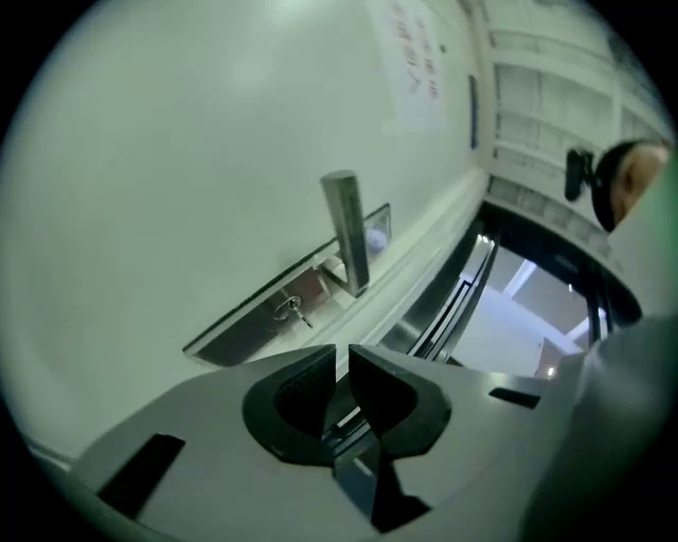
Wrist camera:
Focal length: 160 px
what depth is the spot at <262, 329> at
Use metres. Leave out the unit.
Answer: 0.173
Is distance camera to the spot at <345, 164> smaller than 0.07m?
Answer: nope
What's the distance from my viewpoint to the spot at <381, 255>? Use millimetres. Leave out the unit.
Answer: 281
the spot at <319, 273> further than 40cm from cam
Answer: nope
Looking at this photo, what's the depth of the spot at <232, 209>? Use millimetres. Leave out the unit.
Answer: 111
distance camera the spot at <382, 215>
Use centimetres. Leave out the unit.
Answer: 23.4
